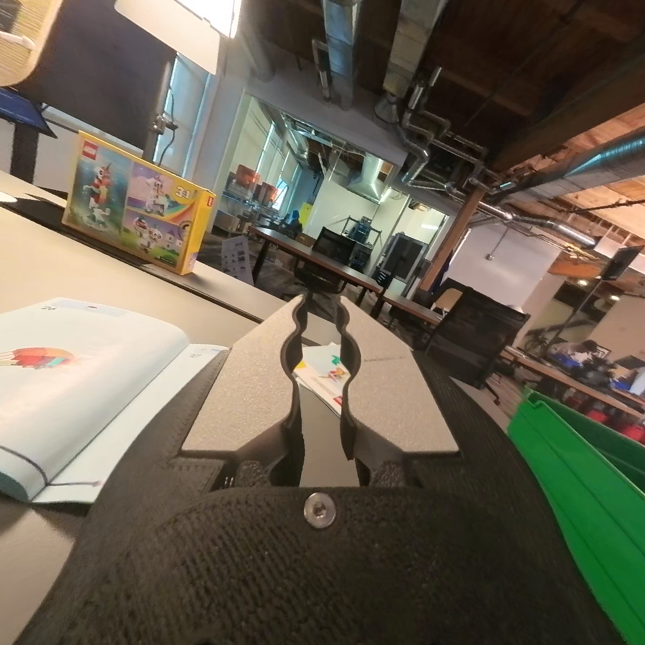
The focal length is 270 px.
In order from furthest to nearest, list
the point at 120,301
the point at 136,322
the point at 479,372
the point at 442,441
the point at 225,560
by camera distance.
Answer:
the point at 479,372
the point at 120,301
the point at 136,322
the point at 442,441
the point at 225,560

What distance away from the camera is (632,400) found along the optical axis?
158.43 inches

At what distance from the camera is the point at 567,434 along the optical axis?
22.5 centimetres

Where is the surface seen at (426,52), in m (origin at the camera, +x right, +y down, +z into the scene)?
(1.165, -3.021, 3.032)

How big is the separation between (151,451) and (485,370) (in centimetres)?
222.7

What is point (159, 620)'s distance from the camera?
0.04 meters

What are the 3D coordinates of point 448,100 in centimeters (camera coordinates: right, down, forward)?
(174.4, -306.5, 373.2)

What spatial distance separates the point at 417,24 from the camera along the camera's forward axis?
2357 mm

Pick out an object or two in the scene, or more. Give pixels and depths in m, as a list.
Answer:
- open instruction booklet [70, 366]: 0.173 m

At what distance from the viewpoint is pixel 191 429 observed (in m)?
0.07

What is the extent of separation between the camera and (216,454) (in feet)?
0.21

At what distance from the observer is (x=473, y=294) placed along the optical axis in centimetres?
175.2

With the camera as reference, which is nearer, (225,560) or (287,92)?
(225,560)

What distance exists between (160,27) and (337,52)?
3.56 m

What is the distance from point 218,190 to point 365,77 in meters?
2.94

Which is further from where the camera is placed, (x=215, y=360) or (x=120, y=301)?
(x=120, y=301)

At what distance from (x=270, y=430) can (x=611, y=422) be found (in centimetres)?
657.9

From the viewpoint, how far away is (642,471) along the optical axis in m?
0.28
